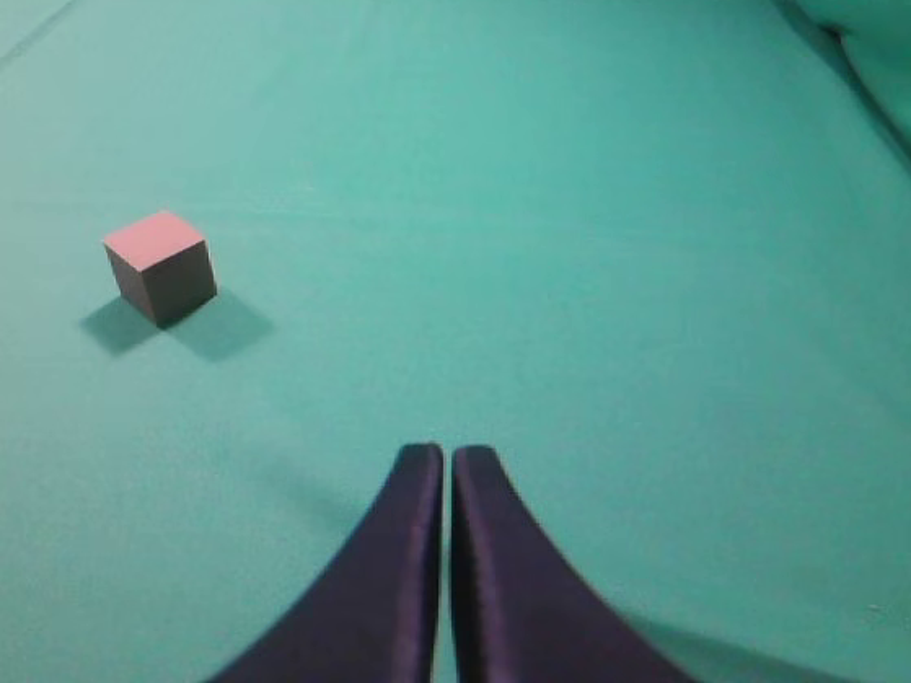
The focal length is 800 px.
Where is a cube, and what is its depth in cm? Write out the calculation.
Pixel: (158, 255)
Edge pixels: (143, 218), (182, 315)
Apparent span = sqrt((182 - 143)^2 + (315 - 218)^2) = 105 px
Actual span ≈ 4.5 cm
Depth = focal length * actual span / apparent span = 800 * 4.5 / 105 = 34.3 cm
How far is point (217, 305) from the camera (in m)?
0.349
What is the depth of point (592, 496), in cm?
26.8
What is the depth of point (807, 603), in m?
0.237
